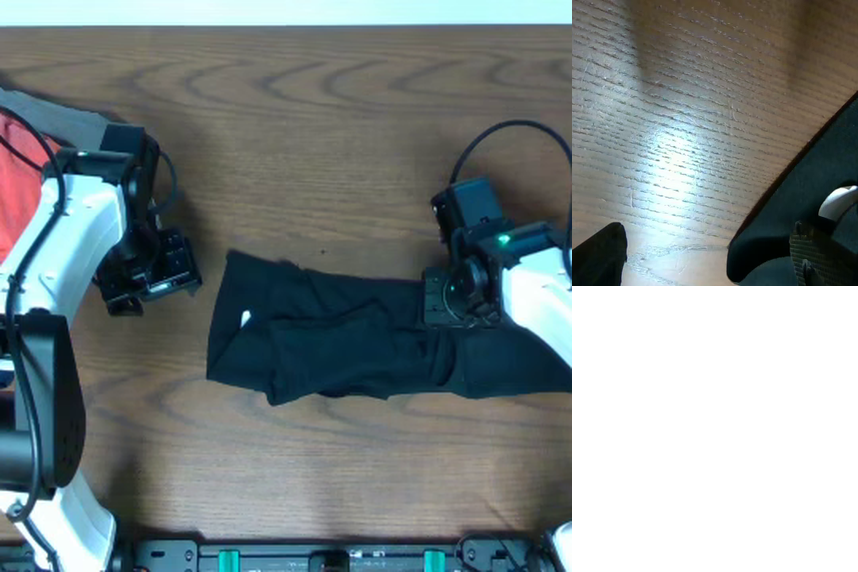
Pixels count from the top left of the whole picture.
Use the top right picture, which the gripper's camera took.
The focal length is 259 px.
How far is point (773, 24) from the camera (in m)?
0.107
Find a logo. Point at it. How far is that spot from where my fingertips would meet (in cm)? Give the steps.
Where the fingertips would meet: at (706, 234), depth ≈ 9.5 cm
Logo: at (840, 201), depth ≈ 16.4 cm
Ahead = object depth − fingertip depth = 16.4 − 9.5 = 6.9 cm
Right of the fingertips ≈ 8.5 cm
Down from the fingertips ≈ 0.3 cm
Total distance = √(ahead² + right² + down²) = √(6.9² + 8.5² + 0.3²) = 11.0 cm
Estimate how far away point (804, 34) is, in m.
0.110
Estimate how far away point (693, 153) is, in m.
0.141
